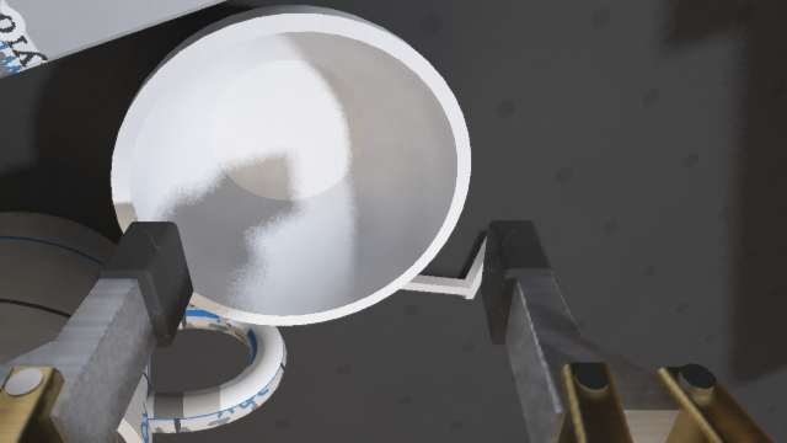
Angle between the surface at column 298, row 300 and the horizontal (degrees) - 85 degrees
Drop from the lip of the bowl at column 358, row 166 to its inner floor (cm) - 3 cm
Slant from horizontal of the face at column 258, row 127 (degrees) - 0 degrees
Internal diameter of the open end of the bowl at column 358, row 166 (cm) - 8 cm
